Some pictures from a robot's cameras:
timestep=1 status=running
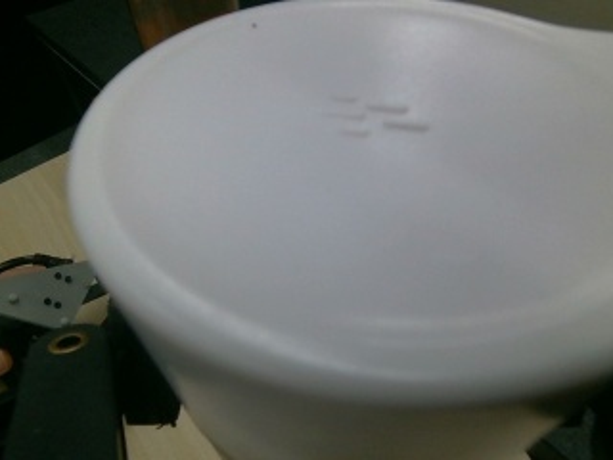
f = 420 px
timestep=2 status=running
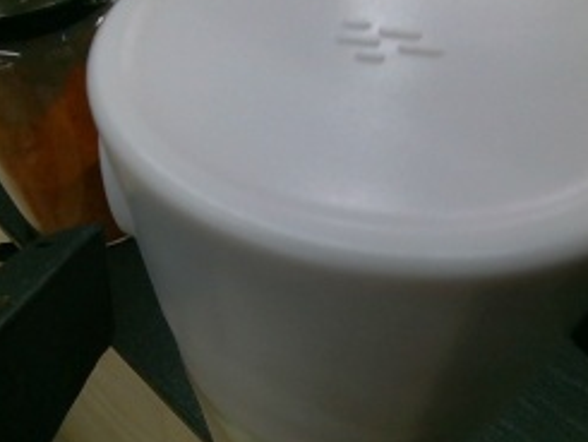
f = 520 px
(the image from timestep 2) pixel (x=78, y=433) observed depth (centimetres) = 34.7
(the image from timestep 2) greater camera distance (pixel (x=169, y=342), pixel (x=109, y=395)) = pixel (x=109, y=395)
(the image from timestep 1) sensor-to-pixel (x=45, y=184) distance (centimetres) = 53.9
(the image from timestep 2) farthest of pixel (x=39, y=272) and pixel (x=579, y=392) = pixel (x=579, y=392)
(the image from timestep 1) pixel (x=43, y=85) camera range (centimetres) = 121.0
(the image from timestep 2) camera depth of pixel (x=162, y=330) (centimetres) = 17.2
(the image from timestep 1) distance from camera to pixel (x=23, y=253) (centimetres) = 46.9
